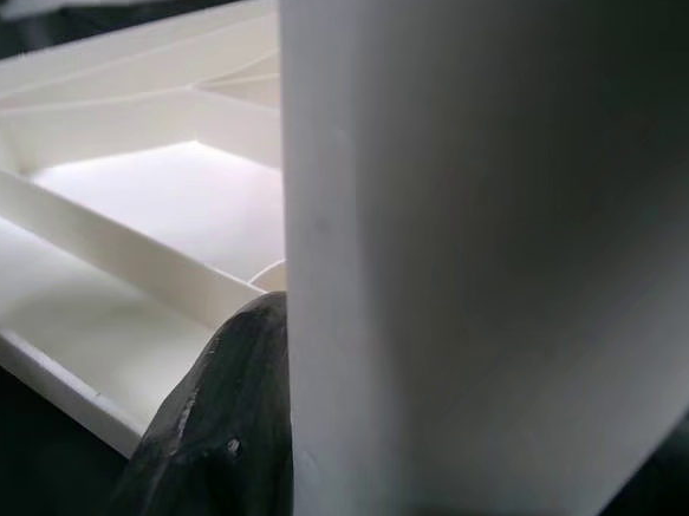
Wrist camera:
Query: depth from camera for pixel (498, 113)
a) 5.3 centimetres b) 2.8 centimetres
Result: a
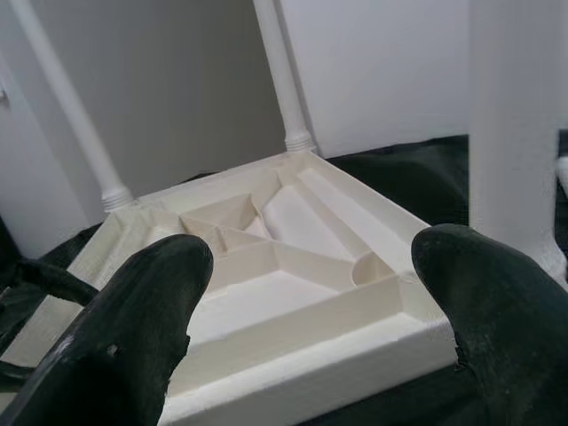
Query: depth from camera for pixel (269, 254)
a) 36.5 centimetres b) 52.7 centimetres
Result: a
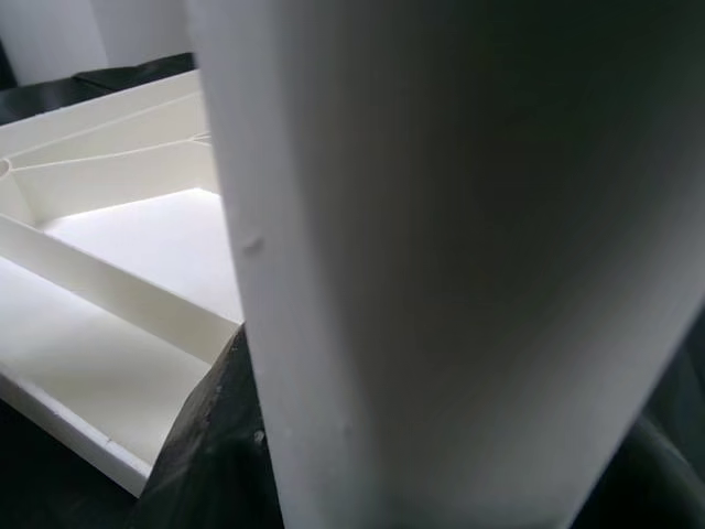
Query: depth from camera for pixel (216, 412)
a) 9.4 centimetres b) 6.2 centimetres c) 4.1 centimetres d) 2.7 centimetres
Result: b
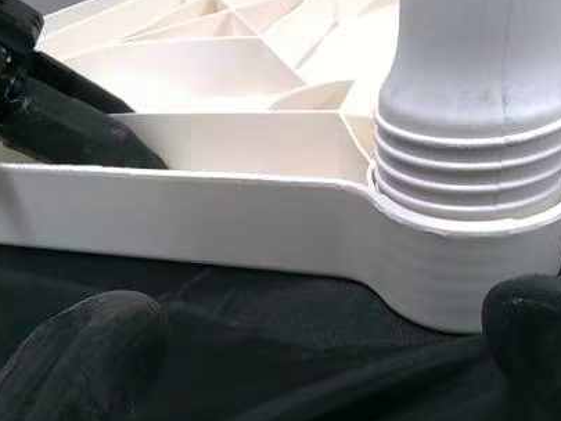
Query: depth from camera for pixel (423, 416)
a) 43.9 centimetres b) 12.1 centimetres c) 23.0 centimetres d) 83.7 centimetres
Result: b
